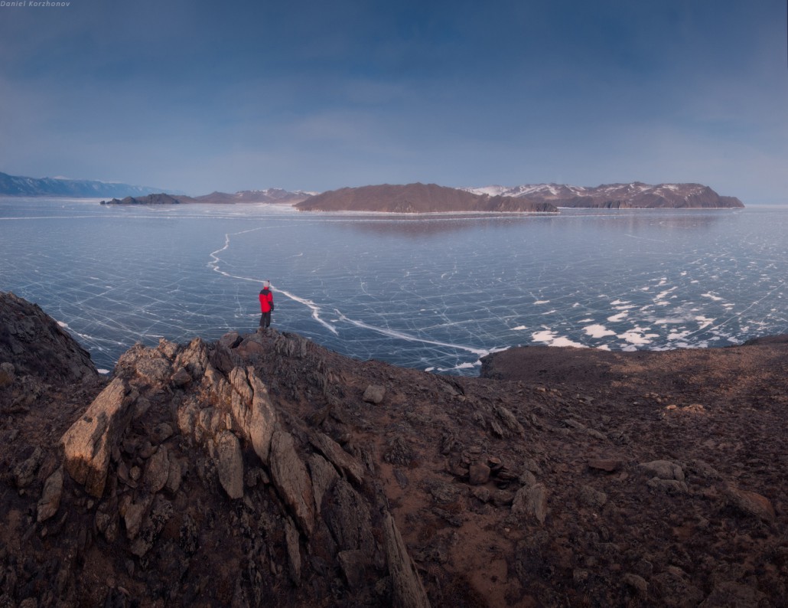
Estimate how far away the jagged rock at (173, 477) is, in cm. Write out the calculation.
Opposite edges: (177, 459), (171, 492)
True size ≈ 35.4 cm
Apparent size = √((177 − 171)² + (492 − 459)²) = 34 px
Focal length ≈ 440 px
Depth = focal length × true size ÷ apparent size = 440 × 35.4 ÷ 34 = 458.1 cm
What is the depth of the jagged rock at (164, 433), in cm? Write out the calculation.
Opposite edges: (151, 433), (173, 433)
True size ≈ 25.5 cm
Apparent size = 173 − 151 = 22 px
Depth = focal length × true size ÷ apparent size = 440 × 25.5 ÷ 22 = 510.0 cm
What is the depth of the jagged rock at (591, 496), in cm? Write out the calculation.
Opposite edges: (580, 490), (606, 502)
True size ≈ 36.7 cm
Apparent size = √((606 − 580)² + (502 − 490)²) = 29 px
Depth = focal length × true size ÷ apparent size = 440 × 36.7 ÷ 29 = 556.8 cm
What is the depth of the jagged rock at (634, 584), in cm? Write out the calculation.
Opposite edges: (623, 576), (647, 592)
True size ≈ 27.4 cm
Apparent size = √((647 − 623)² + (592 − 576)²) = 29 px
Depth = focal length × true size ÷ apparent size = 440 × 27.4 ÷ 29 = 415.7 cm
